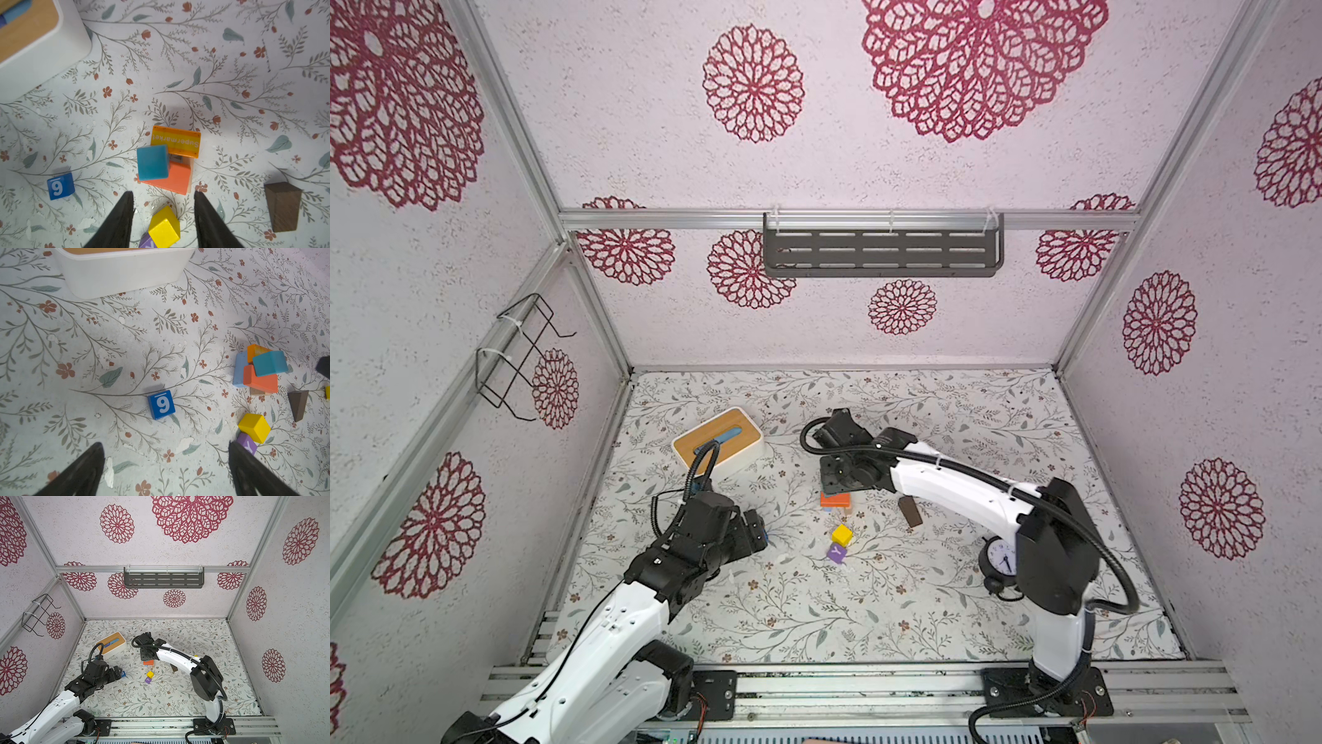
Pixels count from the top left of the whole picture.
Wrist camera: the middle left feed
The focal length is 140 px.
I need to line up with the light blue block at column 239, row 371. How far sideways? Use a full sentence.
The TCP must translate sideways to align with the light blue block at column 239, row 371, by 13.2 centimetres right.
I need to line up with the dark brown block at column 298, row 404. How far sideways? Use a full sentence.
The TCP must translate sideways to align with the dark brown block at column 298, row 404, by 27.7 centimetres right.
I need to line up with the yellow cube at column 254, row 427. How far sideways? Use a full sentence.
The TCP must translate sideways to align with the yellow cube at column 254, row 427, by 13.8 centimetres right.
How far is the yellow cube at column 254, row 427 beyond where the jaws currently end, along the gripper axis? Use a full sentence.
The forward offset of the yellow cube at column 254, row 427 from the gripper's fingertips along the gripper's axis is 9.3 centimetres.
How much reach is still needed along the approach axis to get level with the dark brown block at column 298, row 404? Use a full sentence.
The gripper's remaining advance to be level with the dark brown block at column 298, row 404 is 16.6 centimetres.
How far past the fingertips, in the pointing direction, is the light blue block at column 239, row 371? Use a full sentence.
The axial distance from the jaws to the light blue block at column 239, row 371 is 16.0 centimetres.
